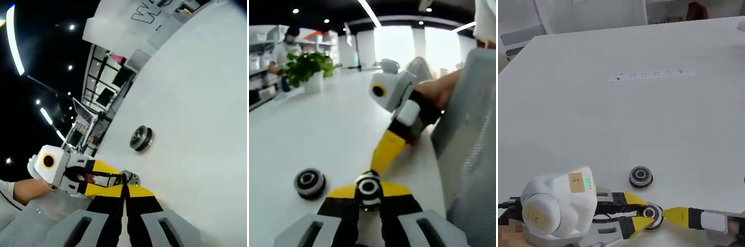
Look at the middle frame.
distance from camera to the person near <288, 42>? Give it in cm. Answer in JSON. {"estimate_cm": 104.1}
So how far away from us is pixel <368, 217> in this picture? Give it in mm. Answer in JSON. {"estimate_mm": 102}
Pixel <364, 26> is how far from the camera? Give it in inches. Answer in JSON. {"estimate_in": 161.4}
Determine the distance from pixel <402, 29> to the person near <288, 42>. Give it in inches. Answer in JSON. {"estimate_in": 181.4}
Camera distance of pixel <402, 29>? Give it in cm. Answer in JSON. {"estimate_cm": 390.2}
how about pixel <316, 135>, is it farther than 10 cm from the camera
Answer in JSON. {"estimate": true}
